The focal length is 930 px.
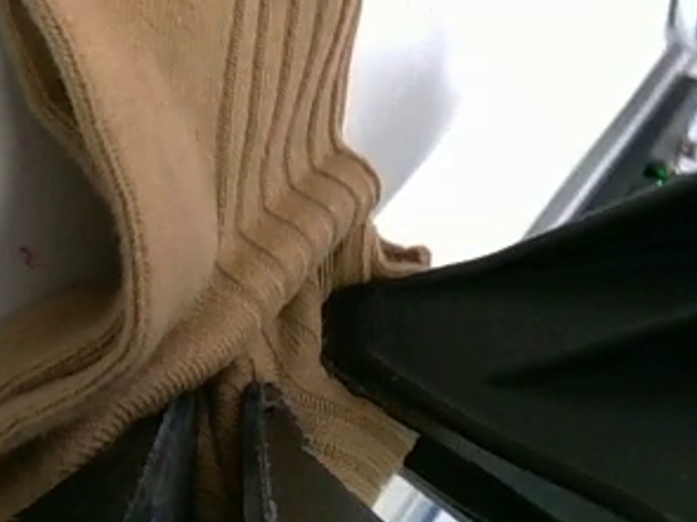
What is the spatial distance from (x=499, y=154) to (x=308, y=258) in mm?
135

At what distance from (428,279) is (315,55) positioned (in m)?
0.043

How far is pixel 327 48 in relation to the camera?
0.473 feet

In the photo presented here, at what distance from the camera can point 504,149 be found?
271 millimetres

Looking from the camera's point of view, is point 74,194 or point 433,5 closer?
point 74,194

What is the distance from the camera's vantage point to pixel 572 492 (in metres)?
0.127

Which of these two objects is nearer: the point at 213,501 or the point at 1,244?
the point at 1,244

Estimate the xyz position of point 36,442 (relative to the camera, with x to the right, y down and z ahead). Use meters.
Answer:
(-0.037, 0.022, 0.107)

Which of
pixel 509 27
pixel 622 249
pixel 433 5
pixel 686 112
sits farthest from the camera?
pixel 686 112

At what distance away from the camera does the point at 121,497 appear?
0.301 feet

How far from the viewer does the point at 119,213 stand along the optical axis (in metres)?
0.101

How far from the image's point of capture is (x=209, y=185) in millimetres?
126

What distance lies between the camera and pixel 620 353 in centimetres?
13.7

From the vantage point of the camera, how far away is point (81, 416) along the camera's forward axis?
0.109 metres

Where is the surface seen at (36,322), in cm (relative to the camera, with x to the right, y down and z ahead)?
(-3.9, 0.8, 11.3)

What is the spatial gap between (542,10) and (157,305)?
18.3cm

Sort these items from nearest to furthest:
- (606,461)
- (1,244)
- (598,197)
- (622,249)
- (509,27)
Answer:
(1,244) → (606,461) → (622,249) → (509,27) → (598,197)

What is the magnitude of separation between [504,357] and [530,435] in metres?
0.015

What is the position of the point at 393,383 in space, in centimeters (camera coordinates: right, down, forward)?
(0.7, 2.0, 14.8)

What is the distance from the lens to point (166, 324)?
0.113 metres

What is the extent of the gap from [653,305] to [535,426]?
2.7 cm

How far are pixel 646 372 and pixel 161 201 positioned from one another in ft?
0.244

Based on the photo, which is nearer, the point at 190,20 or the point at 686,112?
the point at 190,20
